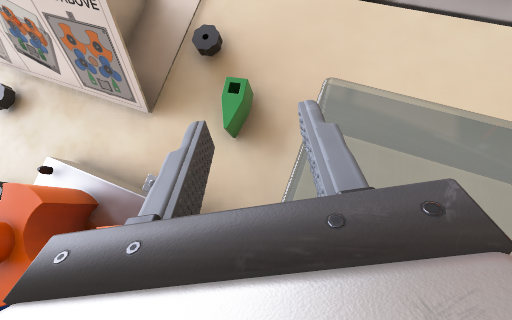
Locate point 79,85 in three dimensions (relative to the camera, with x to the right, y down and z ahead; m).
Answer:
(-0.246, -0.104, 0.359)

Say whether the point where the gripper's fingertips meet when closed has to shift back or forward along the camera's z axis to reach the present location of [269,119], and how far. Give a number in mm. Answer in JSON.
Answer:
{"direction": "forward", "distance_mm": 168}

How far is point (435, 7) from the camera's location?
1.023ft

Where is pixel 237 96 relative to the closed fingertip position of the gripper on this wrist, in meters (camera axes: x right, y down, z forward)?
(-0.020, -0.051, 0.137)

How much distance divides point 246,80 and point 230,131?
6.0cm

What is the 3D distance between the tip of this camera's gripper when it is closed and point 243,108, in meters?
0.153

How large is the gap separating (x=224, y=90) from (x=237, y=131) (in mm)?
52

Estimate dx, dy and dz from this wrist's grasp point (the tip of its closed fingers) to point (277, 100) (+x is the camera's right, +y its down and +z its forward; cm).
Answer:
(2.8, -5.4, 17.1)

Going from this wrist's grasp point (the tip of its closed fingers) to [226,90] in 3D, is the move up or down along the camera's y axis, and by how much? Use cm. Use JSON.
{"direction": "up", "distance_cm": 5.9}

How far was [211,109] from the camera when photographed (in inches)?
13.18

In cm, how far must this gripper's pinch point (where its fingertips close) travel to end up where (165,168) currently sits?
5.9

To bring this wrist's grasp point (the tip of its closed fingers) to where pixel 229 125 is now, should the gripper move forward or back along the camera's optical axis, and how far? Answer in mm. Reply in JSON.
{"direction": "forward", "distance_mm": 134}

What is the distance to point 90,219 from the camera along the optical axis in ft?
0.948

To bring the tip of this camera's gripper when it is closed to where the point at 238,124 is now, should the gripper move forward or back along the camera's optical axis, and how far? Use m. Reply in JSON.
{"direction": "forward", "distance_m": 0.157}

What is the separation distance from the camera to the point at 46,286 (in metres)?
0.061

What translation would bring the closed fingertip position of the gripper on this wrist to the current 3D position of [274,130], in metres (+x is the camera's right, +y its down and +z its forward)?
(0.024, -0.016, 0.164)

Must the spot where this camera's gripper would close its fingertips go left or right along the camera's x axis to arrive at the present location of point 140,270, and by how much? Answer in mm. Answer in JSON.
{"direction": "left", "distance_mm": 25}

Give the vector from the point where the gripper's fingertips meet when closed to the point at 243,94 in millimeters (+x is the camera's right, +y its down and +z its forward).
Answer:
(-13, -53, 136)

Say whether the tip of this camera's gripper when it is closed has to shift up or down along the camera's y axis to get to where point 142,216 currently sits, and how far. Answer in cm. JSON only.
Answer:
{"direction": "down", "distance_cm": 3.9}

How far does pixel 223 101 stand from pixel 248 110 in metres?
0.039
